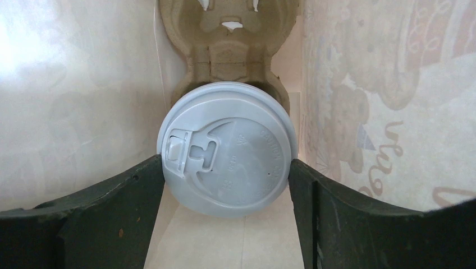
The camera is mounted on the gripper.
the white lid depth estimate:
13.8 centimetres
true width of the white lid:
7.9 centimetres
